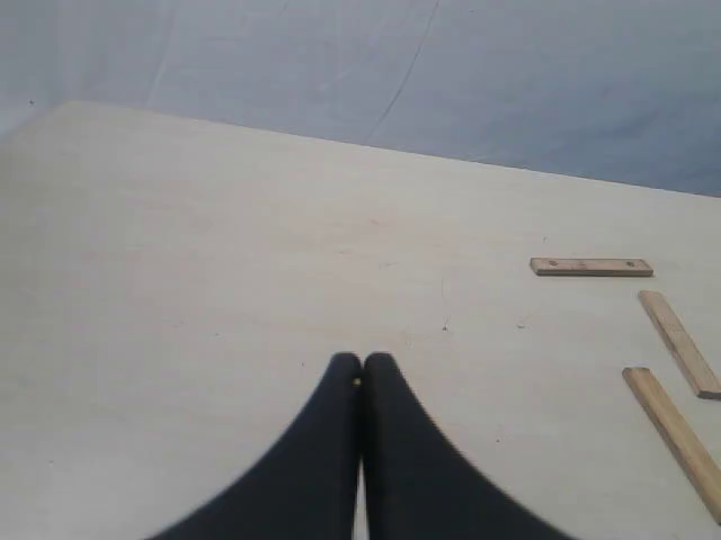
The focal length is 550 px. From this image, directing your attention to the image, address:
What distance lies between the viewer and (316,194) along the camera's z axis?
58.3 centimetres

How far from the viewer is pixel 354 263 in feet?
1.569

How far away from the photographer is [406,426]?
0.086 m

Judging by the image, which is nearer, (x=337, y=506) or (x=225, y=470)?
(x=337, y=506)

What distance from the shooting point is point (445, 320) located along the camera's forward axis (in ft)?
1.396

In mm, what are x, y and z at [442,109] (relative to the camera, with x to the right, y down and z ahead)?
(123, -199, 814)

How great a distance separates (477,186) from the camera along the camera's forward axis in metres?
0.640

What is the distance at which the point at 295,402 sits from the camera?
0.343 metres

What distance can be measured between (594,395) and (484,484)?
1.121 feet

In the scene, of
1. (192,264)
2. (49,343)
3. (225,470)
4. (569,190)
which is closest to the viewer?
(225,470)

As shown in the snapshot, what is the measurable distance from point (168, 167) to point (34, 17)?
12.62 inches

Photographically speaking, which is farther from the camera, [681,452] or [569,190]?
[569,190]

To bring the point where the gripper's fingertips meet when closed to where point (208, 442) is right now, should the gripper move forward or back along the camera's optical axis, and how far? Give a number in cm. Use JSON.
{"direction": "forward", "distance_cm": 19.4}

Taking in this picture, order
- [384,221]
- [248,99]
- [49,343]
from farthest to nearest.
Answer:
[248,99] > [384,221] > [49,343]

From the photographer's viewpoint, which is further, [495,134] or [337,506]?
[495,134]

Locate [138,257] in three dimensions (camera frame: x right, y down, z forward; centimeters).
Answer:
(-18.0, 1.0, 45.5)

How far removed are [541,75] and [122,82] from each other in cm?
59.9

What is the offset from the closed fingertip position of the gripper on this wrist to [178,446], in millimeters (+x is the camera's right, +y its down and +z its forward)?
(-101, 80, 190)

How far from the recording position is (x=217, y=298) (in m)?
0.421

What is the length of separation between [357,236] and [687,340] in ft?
0.918

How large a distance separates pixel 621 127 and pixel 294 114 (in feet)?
1.563

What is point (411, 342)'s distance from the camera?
1.311ft

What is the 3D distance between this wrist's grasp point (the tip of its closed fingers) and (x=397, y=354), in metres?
0.272

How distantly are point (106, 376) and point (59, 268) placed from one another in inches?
5.12

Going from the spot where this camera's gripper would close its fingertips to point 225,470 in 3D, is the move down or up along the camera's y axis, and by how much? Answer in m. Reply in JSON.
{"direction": "down", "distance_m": 0.089}

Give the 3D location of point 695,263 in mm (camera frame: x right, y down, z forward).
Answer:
(322, 18, 535)

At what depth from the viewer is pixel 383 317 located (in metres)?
0.419
